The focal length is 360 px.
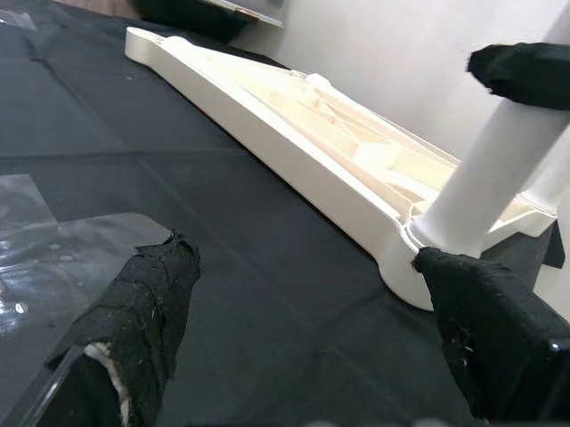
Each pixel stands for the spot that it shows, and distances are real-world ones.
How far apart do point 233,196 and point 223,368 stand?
0.135 metres

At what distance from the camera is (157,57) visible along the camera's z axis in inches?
16.12

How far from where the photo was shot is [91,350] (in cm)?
5.6

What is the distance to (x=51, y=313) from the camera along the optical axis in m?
0.125

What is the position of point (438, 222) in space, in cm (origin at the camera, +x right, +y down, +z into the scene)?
(8.5, 0.6, 20.8)

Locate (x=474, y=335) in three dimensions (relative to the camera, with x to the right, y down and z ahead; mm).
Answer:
(38, 26, 75)

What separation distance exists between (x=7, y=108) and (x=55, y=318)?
0.186 metres

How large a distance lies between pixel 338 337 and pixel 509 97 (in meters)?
0.140

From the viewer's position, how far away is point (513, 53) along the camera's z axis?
16.1 cm

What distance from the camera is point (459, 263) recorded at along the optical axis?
0.281 feet

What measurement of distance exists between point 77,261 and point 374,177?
0.202m

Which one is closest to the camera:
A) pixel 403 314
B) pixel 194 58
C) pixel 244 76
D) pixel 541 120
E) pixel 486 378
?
pixel 486 378

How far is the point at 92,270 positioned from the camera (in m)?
0.147

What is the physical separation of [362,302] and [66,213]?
0.513ft

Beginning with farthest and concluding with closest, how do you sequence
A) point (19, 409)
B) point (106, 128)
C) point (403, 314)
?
point (106, 128), point (403, 314), point (19, 409)

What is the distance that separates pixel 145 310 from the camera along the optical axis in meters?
0.066

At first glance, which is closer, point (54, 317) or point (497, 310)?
point (497, 310)

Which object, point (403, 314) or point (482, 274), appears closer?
point (482, 274)

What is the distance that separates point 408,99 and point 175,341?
0.756 metres

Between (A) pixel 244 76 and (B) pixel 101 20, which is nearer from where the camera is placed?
(A) pixel 244 76

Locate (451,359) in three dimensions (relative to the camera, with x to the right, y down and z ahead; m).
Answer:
(0.036, 0.033, 0.081)

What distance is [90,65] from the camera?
0.366 metres

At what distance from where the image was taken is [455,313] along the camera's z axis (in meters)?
0.083
